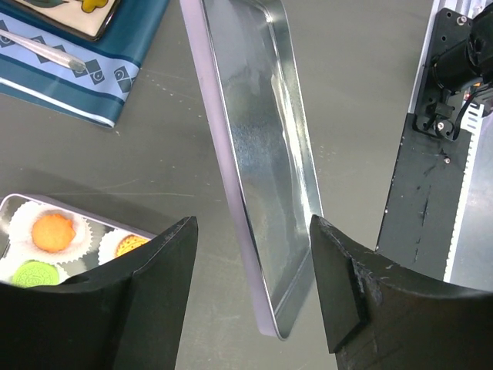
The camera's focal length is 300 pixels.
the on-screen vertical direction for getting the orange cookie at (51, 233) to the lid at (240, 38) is up
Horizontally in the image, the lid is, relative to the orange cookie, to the right.
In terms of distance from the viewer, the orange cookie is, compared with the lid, farther.
